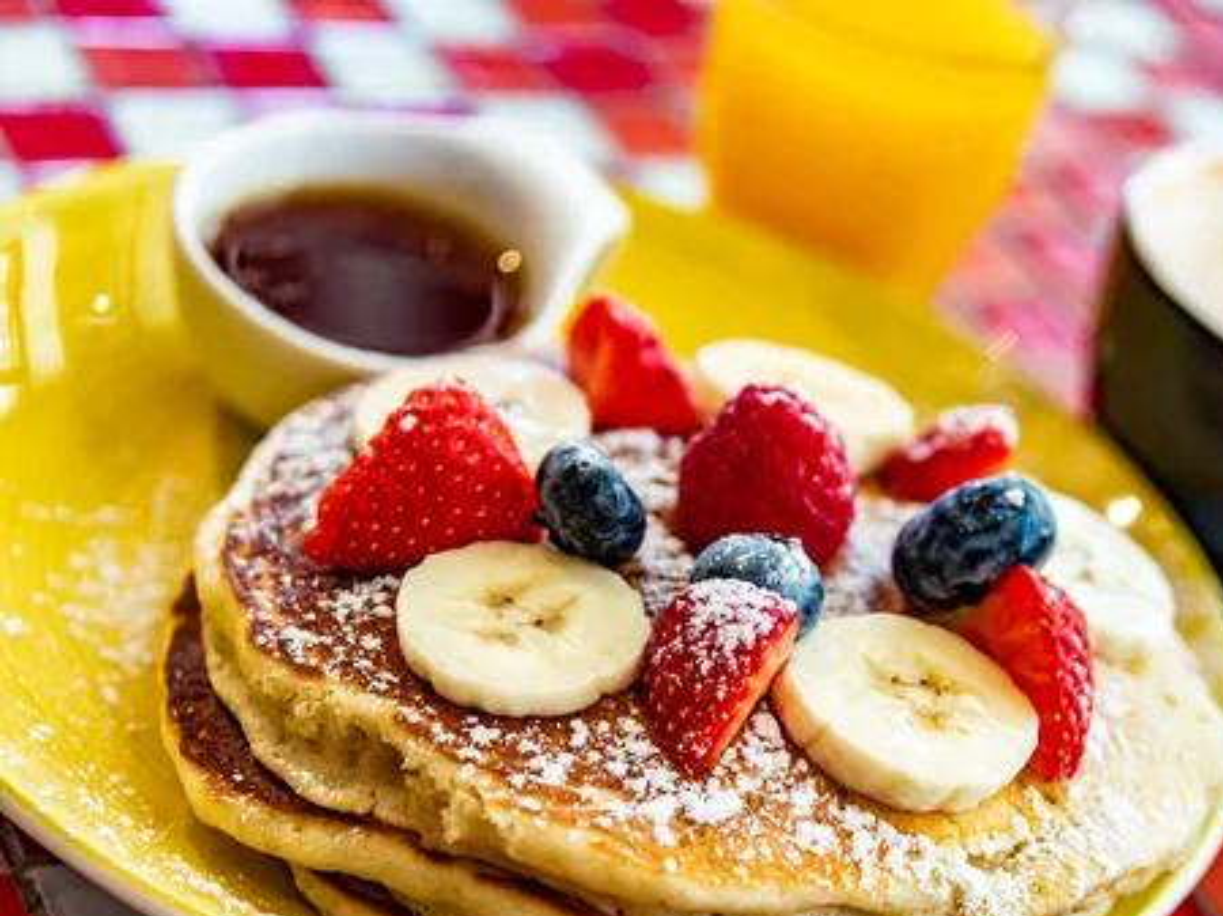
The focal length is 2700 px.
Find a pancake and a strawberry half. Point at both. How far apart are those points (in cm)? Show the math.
Pancake: at (637, 792), depth ≈ 31.7 cm
Strawberry half: at (425, 487), depth ≈ 33.9 cm
Gap in the image plane ≈ 4.6 cm
Depth gap = 33.9 - 31.7 = 2.2 cm
Total distance = √(gap in the image plane² + depth gap²) = √(4.6² + 2.2²) = 5.1 cm
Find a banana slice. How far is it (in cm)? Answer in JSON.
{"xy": [906, 713], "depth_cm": 33.4}
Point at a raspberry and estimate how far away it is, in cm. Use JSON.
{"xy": [767, 474], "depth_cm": 35.2}
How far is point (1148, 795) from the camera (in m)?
0.35
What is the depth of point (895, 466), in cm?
39.2
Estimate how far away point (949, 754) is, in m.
0.33
